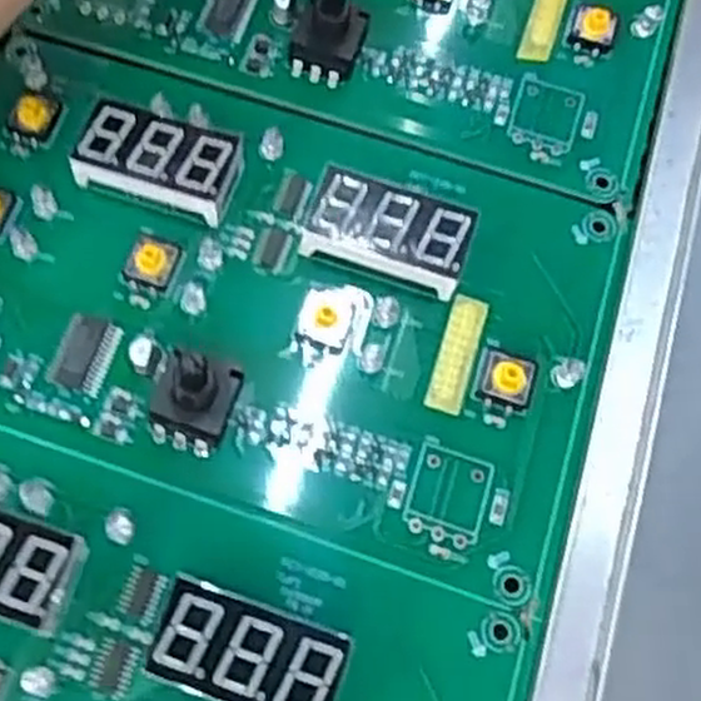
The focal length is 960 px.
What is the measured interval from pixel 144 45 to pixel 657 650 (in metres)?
0.189

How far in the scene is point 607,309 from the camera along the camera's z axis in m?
0.235

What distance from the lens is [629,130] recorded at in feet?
0.830

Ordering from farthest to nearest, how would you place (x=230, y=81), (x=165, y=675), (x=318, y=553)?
(x=230, y=81), (x=318, y=553), (x=165, y=675)

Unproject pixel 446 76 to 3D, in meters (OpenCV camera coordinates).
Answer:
(0.025, -0.072, 0.254)

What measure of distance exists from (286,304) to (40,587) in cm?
8.4

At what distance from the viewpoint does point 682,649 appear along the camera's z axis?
204mm

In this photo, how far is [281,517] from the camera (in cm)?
21.1

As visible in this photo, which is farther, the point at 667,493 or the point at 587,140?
the point at 587,140

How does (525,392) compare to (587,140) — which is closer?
(525,392)

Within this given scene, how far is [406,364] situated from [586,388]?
4.1cm

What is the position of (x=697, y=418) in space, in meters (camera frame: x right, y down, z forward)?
(0.074, 0.014, 0.217)

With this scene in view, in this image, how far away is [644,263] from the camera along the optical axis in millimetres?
235

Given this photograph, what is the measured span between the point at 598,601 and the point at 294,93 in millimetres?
143

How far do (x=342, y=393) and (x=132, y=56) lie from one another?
108mm

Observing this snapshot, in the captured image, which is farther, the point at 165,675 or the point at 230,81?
the point at 230,81

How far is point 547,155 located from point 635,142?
23 mm

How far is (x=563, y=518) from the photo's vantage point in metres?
0.220

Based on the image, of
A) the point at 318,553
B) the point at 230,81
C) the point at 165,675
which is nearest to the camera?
the point at 165,675

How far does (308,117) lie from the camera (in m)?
0.247

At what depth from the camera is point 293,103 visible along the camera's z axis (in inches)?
9.78

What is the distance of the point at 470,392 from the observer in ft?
0.740

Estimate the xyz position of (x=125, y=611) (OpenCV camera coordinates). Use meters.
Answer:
(-0.047, 0.055, 0.200)
